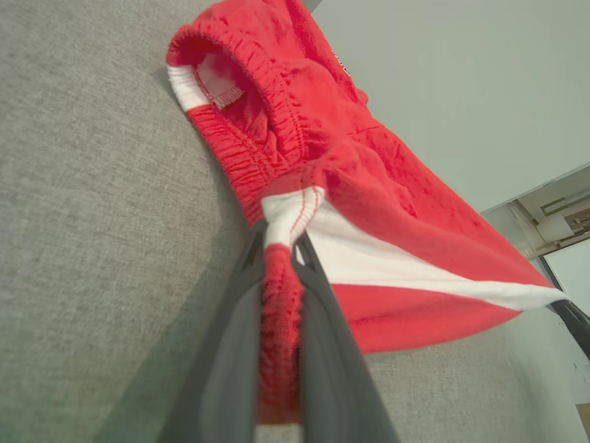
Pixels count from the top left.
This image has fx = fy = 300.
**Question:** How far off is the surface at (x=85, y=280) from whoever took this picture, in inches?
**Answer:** 3.1 inches

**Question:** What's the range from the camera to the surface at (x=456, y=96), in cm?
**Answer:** 72.4 centimeters

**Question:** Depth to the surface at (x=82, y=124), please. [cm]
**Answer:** 9.7 centimeters

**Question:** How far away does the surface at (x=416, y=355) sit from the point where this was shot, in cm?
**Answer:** 17.9 centimeters

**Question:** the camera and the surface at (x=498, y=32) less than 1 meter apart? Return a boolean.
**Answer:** true

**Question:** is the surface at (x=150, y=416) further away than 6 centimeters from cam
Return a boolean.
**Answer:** true

